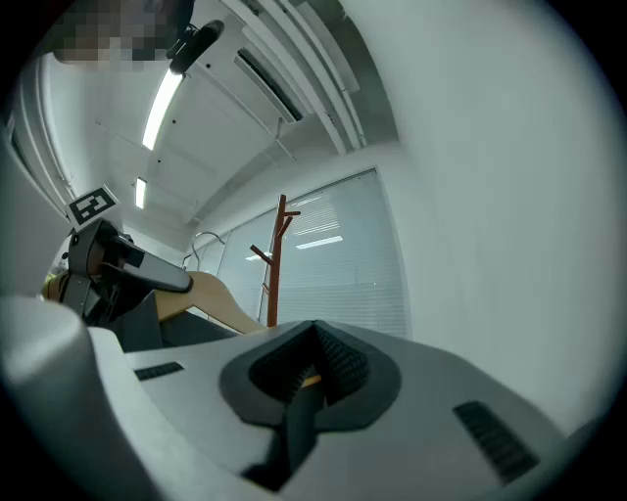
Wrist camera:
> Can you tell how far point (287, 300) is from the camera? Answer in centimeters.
99.1
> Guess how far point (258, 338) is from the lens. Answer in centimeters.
7.2
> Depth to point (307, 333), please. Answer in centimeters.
9.4
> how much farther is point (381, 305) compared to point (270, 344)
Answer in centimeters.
63.3
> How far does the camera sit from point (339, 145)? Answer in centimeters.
116.9
